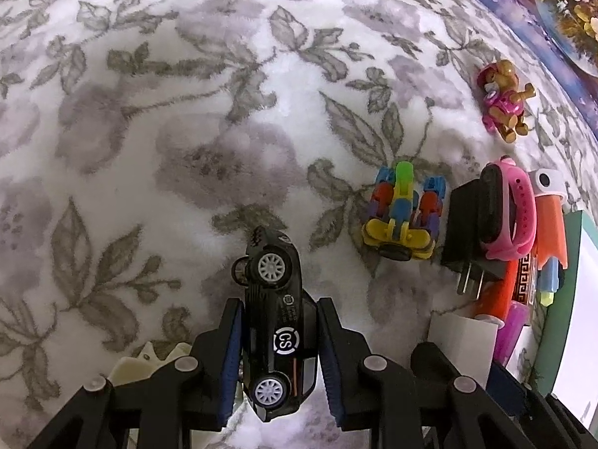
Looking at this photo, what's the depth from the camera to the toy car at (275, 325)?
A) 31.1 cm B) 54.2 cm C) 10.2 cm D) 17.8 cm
C
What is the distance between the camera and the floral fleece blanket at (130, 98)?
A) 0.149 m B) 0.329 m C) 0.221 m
A
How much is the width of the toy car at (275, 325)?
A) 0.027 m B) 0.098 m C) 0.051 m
A
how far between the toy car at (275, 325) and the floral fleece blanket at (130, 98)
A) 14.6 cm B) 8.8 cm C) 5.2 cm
A
